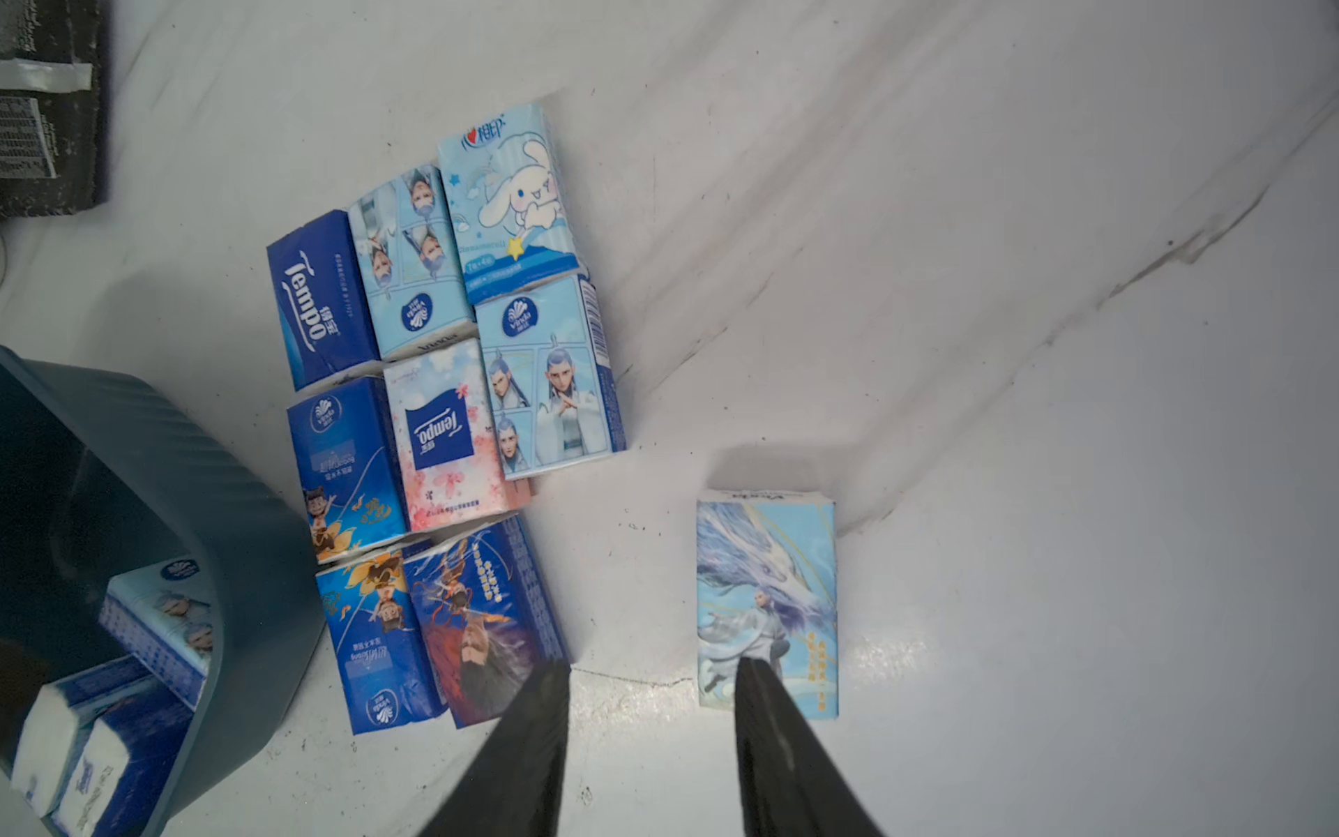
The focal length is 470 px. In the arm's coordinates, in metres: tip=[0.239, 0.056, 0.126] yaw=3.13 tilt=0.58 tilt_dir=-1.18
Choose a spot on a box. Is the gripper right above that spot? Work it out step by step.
Box: at (541, 333)
Going straight down, the gripper lands at: (707, 578)
Offset right in the image ≈ -0.070 m
Offset up in the image ≈ 0.090 m
Image right, in the arm's axes = (cos(yaw), sin(yaw)) = (cos(3.13), sin(3.13)) = (-1.000, 0.012)
Image up, in the arm's axes = (-sin(yaw), cos(yaw)) = (-0.012, -1.000)
Move = offset right * image right + offset up * image up = -0.070 * (-1.000, 0.012) + 0.090 * (-0.012, -1.000) = (0.069, -0.091) m
New position = tip + move = (0.239, 0.056) + (0.069, -0.091) = (0.308, -0.035) m
Distance to move = sqrt(0.069^2 + (-0.091)^2) = 0.114 m
Lined up (within 0.02 m)? 0.114 >= 0.02, so no
